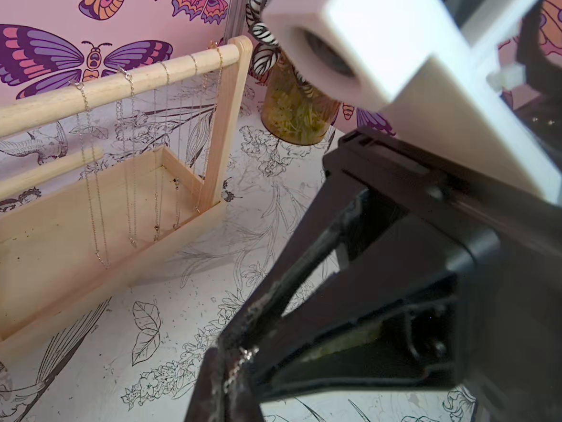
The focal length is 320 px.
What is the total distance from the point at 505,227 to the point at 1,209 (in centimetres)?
51.8

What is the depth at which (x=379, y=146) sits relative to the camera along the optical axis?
0.484 ft

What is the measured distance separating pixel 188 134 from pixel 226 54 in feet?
1.06

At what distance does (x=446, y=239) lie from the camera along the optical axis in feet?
0.34

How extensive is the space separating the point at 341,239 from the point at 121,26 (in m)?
0.63

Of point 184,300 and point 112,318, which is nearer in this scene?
point 112,318

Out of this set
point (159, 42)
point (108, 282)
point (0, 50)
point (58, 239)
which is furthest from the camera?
point (159, 42)

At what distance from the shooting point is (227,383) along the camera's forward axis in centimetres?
8.1

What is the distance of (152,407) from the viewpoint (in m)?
0.31

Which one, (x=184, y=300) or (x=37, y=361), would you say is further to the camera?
(x=184, y=300)

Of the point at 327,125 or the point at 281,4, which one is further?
the point at 327,125

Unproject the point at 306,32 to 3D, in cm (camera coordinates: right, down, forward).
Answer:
(0.5, -3.7, 7.1)

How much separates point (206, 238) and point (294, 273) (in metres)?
0.35

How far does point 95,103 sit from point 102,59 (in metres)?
0.46

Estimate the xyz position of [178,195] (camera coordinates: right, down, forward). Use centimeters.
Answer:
(-16.5, -2.4, 48.9)

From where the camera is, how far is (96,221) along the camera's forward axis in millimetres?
412

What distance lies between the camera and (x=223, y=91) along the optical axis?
335mm

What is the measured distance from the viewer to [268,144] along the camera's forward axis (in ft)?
2.11

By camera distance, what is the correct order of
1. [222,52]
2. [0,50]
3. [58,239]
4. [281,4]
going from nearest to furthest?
[281,4], [222,52], [58,239], [0,50]

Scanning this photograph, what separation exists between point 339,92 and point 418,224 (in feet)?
0.17

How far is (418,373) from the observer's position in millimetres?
125

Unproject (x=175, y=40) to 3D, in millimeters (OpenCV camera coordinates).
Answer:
(-243, -366, 679)

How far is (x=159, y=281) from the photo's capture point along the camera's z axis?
394 mm
